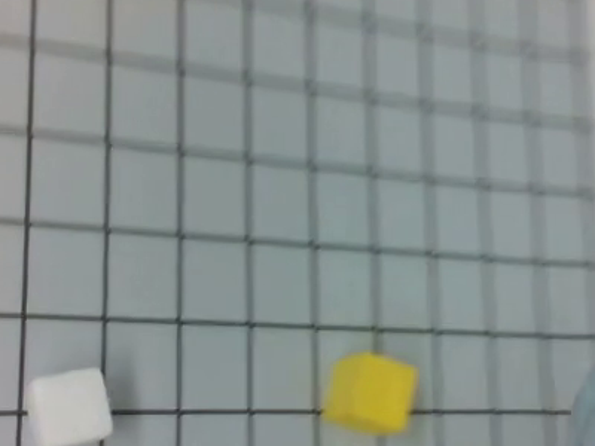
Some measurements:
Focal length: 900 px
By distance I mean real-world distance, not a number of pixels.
Query: how far is it the spot at pixel (198, 289) to the spot at pixel (180, 403)
Tell me briefly.
Result: Roughly 6.6 cm.
Query: In terms of distance from the camera, does the spot at pixel (180, 403) exceed the spot at pixel (445, 194)? (yes/no)
Result: no
Query: How far is the spot at pixel (542, 344) from me, looking through this camera? Tell me briefly.
Result: It's 60.0 cm away.
Query: Please compute the straight-line distance between the spot at pixel (445, 194) and the spot at pixel (542, 344). Tell me briefly.
Result: roughly 12.0 cm
Query: So how far away from us is the spot at pixel (402, 198) in this picture? Tell me briefly.
Result: Approximately 58.6 cm.
Query: How far is the spot at pixel (439, 232) from me, looking through this camera? Tell me briefly.
Result: I'd say 59.0 cm.
Query: What's the depth of the spot at pixel (488, 364) in this frame? Tell me briefly.
Result: I'd say 57.9 cm.
Query: What's the camera depth reading for the spot at pixel (198, 289)? Tell me briefly.
Result: Approximately 51.2 cm.
